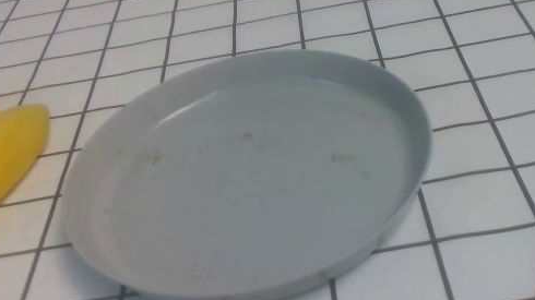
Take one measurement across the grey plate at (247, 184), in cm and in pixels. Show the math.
True span: about 18.8 cm
Opposite edges: (63, 229), (432, 131)
Span in the image = sqrt((432 - 63)^2 + (229 - 131)^2) = 382 px
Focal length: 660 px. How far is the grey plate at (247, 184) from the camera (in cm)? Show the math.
Depth = focal length * true span / span in the image = 660 * 18.8 / 382 = 32.5 cm
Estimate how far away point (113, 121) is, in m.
0.384
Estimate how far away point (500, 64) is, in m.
0.405
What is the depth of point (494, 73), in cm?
39.9
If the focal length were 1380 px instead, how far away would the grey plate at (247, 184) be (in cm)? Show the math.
Depth = focal length * true span / span in the image = 1380 * 18.8 / 382 = 67.9 cm
